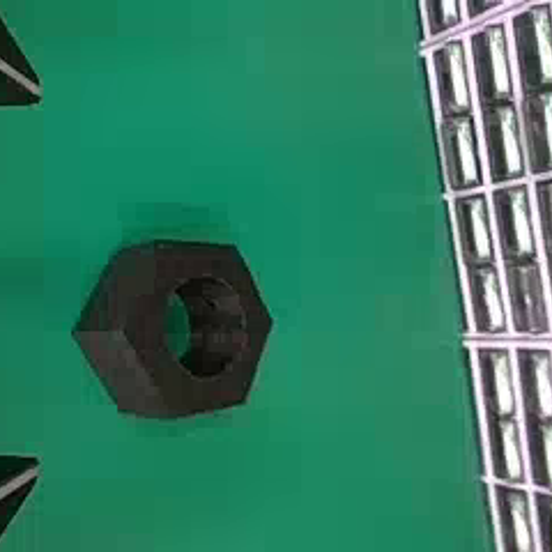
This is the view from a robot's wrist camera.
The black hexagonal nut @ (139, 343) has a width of 10.2 centimeters.
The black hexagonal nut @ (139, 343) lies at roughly 22.2 centimeters from the camera.
